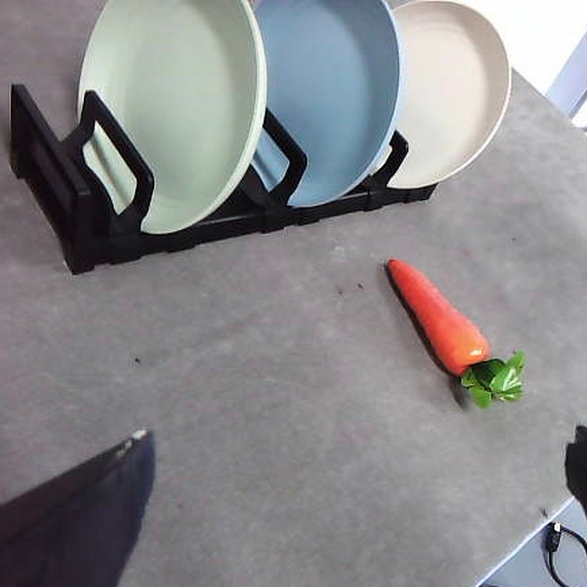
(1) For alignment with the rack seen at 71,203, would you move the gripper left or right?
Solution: Left!
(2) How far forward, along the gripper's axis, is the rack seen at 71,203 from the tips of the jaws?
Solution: Still 31.0 centimetres.
